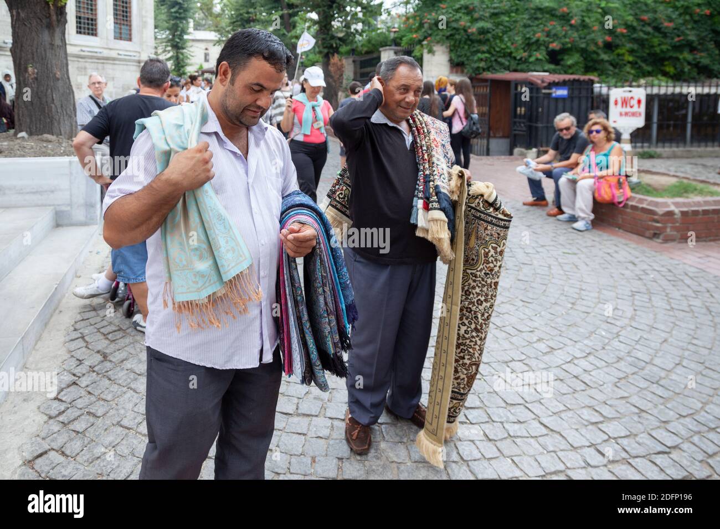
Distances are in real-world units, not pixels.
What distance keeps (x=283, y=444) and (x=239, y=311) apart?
1590mm

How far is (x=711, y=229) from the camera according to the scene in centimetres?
791

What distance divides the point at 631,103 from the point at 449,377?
842cm

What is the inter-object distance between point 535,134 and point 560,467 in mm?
14307

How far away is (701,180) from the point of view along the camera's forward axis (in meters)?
9.84

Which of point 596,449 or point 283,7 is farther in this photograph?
point 283,7

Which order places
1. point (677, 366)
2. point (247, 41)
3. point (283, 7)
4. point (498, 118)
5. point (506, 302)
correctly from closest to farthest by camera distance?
1. point (247, 41)
2. point (677, 366)
3. point (506, 302)
4. point (498, 118)
5. point (283, 7)

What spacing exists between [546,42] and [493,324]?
51.5ft

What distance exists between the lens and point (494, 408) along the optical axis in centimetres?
381

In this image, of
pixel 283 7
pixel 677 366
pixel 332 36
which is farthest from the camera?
pixel 283 7

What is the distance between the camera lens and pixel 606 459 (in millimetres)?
3283

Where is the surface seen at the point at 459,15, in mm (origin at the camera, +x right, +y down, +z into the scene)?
(3103, -7769, 17938)

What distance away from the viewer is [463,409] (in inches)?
149

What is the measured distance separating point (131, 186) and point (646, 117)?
18177mm

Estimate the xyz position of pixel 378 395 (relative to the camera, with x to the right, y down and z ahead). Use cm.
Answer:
(11, 77, 335)

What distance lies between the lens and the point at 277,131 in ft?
7.65

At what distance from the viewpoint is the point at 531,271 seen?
6625mm

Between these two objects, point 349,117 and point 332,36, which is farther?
point 332,36

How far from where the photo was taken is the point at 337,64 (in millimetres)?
24719

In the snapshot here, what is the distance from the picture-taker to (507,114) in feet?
56.1

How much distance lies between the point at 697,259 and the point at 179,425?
6989 millimetres

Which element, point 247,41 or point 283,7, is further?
point 283,7

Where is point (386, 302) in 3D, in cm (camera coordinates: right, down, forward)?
(15, 21, 317)
